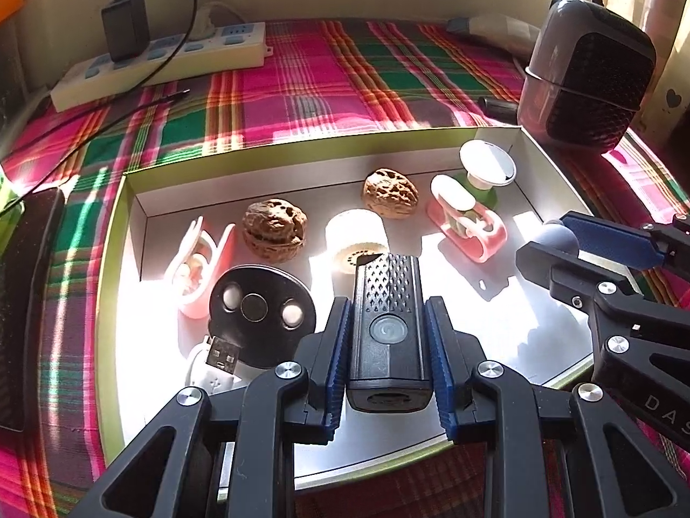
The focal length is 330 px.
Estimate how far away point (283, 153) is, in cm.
16.0
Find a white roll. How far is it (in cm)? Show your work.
Position in the image: (357, 238)
Opposite edges: (325, 247), (386, 235)
Size in the image = sqrt((386 - 325)^2 + (247 - 235)^2) = 62 px
Actual size ≈ 2.7 cm
Distance = focal length * actual size / size in the image = 330 * 2.7 / 62 = 14.4 cm
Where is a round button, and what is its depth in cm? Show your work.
Position in the image: (387, 329)
Opposite edges: (369, 328), (407, 328)
Size in the image = 407 - 369 = 38 px
Actual size ≈ 1.3 cm
Distance = focal length * actual size / size in the image = 330 * 1.3 / 38 = 11.3 cm
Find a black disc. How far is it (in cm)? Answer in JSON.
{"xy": [261, 313], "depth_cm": 11.2}
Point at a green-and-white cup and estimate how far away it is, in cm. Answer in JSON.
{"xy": [485, 172], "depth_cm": 17.3}
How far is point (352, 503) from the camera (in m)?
0.093
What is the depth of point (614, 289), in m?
0.097
